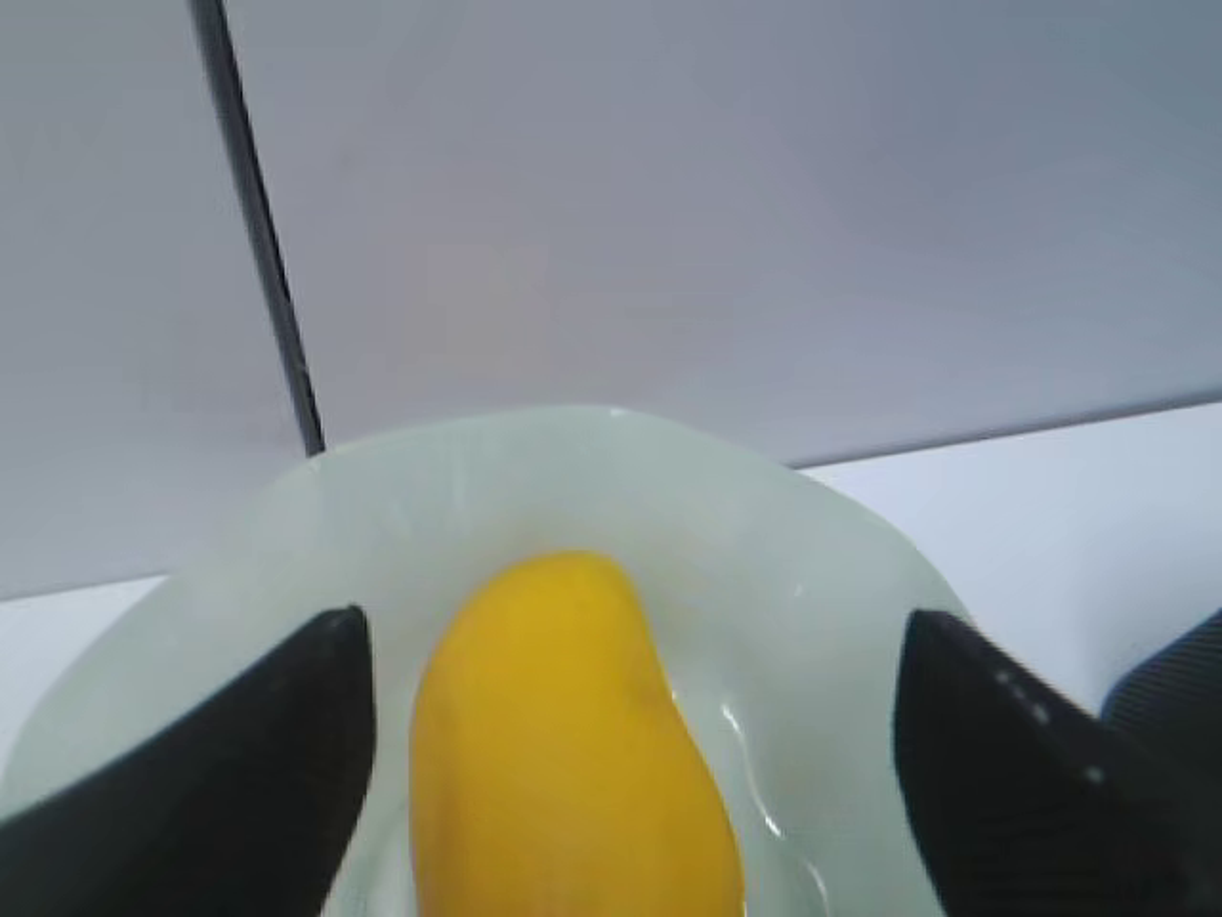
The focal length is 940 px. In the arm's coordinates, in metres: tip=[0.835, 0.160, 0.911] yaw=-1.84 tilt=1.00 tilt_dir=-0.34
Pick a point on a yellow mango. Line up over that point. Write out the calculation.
Yellow mango: at (566, 801)
Going straight down, the gripper lands at: (581, 843)
Error right in the image ≈ -0.003 m
Error up in the image ≈ 0.007 m
Image right, in the arm's axes = (cos(yaw), sin(yaw)) = (cos(-1.84), sin(-1.84)) = (-0.266, -0.964)
Image up, in the arm's axes = (-sin(yaw), cos(yaw)) = (0.964, -0.266)
Move = error right * image right + error up * image up = -0.003 * (-0.266, -0.964) + 0.007 * (0.964, -0.266) = (0.008, 0.001) m
Goal = tip + move = (0.835, 0.160) + (0.008, 0.001) = (0.843, 0.161) m
Distance to move = sqrt(0.008^2 + 0.001^2) = 0.008 m
Already lined up (within 0.02 m)? 0.008 < 0.02, so yes
